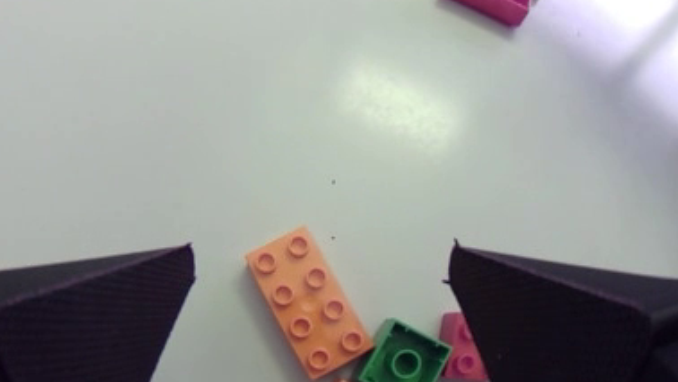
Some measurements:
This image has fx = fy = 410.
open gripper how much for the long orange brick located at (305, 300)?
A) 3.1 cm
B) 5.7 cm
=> A
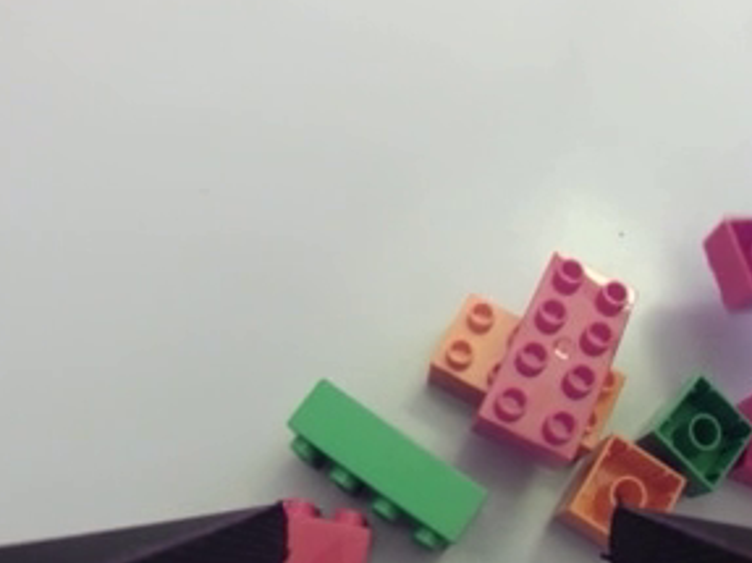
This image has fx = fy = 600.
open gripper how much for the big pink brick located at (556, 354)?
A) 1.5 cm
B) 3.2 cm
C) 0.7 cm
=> B
